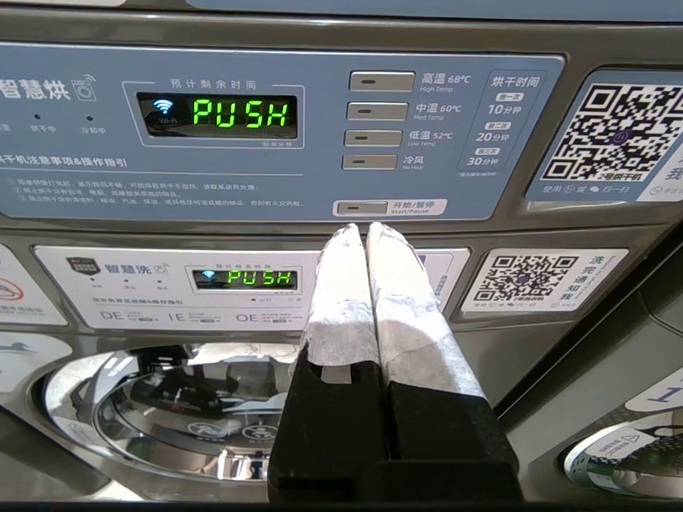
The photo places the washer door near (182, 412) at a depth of 57.9cm.
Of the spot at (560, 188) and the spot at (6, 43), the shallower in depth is the spot at (6, 43).
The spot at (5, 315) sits 35.0cm from the camera.
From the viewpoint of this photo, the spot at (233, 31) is 17.7cm away.
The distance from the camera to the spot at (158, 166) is 22.7cm.
